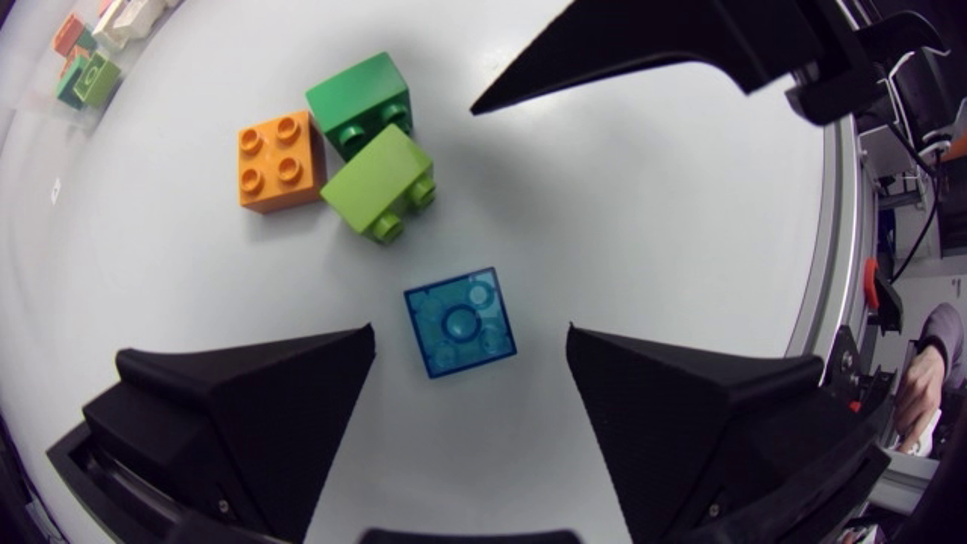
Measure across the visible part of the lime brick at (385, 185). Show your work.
Physical size ≈ 3.1 cm
Edges: (348, 223), (420, 151)
Size in the image = √((420 − 348)² + (223 − 151)²) = 102 px
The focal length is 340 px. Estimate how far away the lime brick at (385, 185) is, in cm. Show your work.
Distance from the camera = focal length × physical size / size in the image = 340 × 3.1 / 102 = 10.3 cm
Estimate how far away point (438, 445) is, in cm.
12.4
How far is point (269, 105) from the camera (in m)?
0.127
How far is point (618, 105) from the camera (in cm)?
14.4
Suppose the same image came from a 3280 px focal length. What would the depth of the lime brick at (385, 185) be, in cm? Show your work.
Distance from the camera = focal length × physical size / size in the image = 3280 × 3.1 / 102 = 99.7 cm
